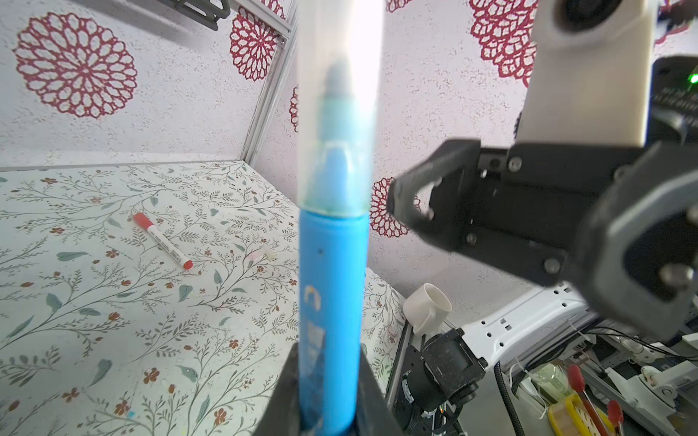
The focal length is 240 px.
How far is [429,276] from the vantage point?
709 mm

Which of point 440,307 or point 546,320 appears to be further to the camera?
point 440,307

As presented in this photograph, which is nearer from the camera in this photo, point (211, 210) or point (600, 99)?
point (600, 99)

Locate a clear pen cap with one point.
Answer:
(338, 113)

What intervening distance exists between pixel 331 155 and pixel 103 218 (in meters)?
0.554

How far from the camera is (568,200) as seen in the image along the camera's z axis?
4.80 inches

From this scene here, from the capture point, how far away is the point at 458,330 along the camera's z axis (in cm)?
40.4

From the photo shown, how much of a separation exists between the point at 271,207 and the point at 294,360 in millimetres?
672

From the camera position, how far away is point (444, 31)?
0.571 meters

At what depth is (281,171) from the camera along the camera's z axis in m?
0.881

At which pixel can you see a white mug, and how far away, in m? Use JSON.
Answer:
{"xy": [426, 306], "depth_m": 0.577}

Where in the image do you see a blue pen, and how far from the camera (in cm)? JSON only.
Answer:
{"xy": [332, 302], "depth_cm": 5.4}

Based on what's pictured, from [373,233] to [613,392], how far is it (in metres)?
0.955

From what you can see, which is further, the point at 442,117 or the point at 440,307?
the point at 442,117

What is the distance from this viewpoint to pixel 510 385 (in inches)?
24.09

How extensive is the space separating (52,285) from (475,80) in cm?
83.7

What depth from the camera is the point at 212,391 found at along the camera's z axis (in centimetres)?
31.6

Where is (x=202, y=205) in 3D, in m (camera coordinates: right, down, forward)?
(-0.302, -0.023, 0.586)

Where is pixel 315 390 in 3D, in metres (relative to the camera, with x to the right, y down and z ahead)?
(-0.003, 0.040, 0.060)

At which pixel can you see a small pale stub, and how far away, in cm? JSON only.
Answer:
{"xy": [261, 255], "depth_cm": 55.2}

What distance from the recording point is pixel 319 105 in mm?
44
